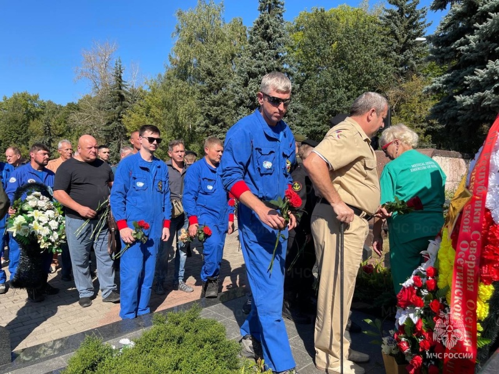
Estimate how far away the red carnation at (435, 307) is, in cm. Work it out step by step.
Endpoints: (431, 300), (439, 313)
True size ~ 9.5 cm
Size in the image = sqrt((439 - 431)**2 + (313 - 300)**2) = 15 px
Focal length ~ 400 px
Distance = focal length * true size / size in the image = 400 * 9.5 / 15 = 253.3 cm
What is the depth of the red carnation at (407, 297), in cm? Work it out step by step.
Endpoints: (404, 286), (404, 308)
True size ~ 15.0 cm
Size in the image = 308 - 286 = 22 px
Distance = focal length * true size / size in the image = 400 * 15.0 / 22 = 272.7 cm
